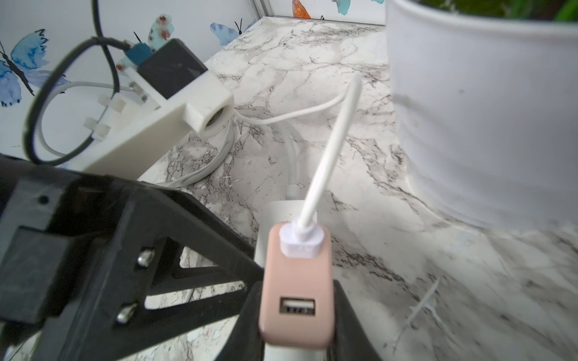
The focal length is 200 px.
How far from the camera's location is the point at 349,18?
342 millimetres

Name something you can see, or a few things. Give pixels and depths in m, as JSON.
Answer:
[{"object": "pink charger", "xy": [297, 268], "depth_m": 0.074}]

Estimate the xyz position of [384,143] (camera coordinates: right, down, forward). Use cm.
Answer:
(8.2, -2.9, 17.8)

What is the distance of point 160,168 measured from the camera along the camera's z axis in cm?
28.6

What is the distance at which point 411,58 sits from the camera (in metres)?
0.065

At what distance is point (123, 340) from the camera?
0.076 m

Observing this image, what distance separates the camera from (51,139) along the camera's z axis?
0.404m

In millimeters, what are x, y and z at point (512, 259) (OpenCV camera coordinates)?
(122, 41, 110)

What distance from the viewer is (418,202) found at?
14.3cm

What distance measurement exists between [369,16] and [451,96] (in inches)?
13.37

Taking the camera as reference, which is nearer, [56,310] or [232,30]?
[56,310]

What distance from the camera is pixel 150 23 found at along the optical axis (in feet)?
1.356

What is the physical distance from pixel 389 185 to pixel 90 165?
183 mm

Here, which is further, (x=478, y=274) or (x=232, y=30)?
(x=232, y=30)

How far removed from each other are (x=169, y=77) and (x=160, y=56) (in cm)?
1.3

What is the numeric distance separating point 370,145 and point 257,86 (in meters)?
0.206

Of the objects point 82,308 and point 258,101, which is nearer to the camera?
point 82,308

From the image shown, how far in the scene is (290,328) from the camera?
6.6 cm
